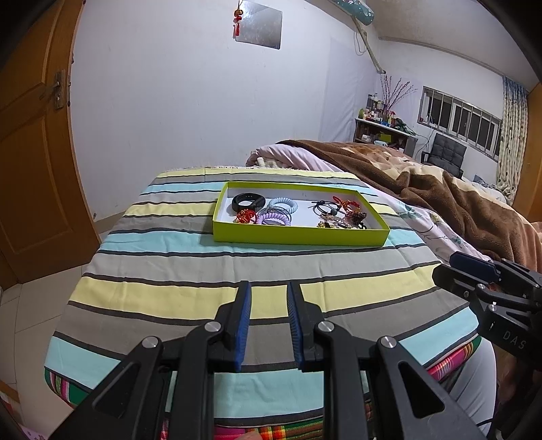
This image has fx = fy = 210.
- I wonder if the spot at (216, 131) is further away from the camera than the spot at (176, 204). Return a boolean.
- true
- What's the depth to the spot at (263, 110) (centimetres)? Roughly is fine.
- 138 cm
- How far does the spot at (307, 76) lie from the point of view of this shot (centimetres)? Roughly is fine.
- 141 cm
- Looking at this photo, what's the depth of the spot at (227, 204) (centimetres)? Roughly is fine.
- 38 cm
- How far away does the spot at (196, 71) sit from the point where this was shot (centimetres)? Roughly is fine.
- 94 cm
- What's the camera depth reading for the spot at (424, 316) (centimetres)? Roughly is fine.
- 19 cm
